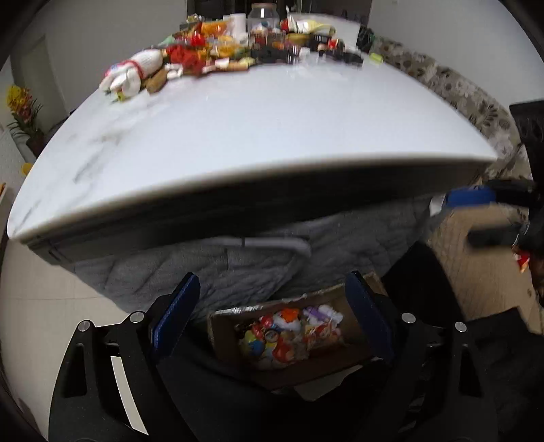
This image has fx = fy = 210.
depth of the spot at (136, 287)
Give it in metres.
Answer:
0.220 metres
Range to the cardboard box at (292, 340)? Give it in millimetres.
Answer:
579 millimetres
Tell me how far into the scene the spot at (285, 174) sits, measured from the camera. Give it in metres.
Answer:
0.122 metres
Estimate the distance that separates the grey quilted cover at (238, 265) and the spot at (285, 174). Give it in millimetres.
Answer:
156 millimetres
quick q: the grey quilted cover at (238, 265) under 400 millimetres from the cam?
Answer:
yes
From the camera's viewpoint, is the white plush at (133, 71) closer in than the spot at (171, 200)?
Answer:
no
